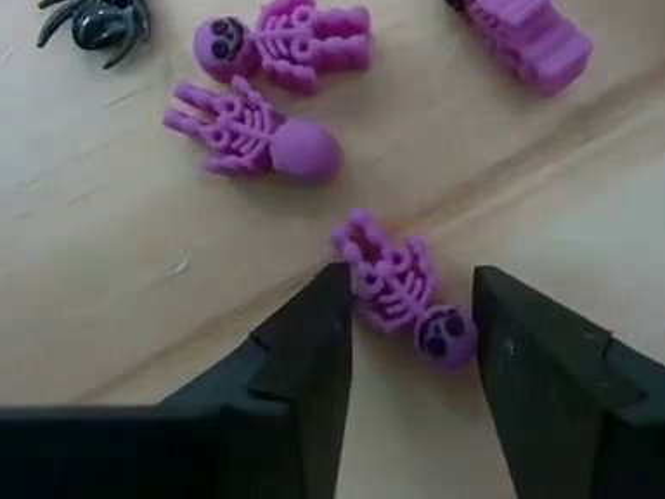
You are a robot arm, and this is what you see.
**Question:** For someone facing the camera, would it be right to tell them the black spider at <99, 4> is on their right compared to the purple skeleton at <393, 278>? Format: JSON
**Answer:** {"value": "yes"}

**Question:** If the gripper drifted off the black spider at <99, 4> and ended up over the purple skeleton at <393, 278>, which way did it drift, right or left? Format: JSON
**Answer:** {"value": "right"}

